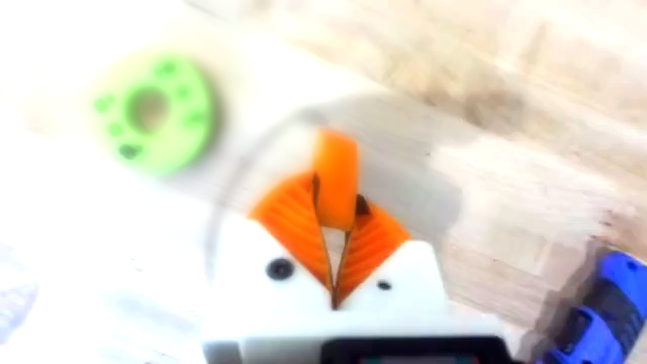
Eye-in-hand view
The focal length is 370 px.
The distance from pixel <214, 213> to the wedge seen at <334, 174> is 146 mm.
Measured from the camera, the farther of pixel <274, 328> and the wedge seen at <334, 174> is the wedge seen at <334, 174>.
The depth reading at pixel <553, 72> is 283 mm.
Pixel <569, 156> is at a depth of 293 mm.
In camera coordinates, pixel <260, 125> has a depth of 287 mm.
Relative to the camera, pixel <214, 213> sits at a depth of 297 mm.
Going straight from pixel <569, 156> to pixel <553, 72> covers 67 mm.
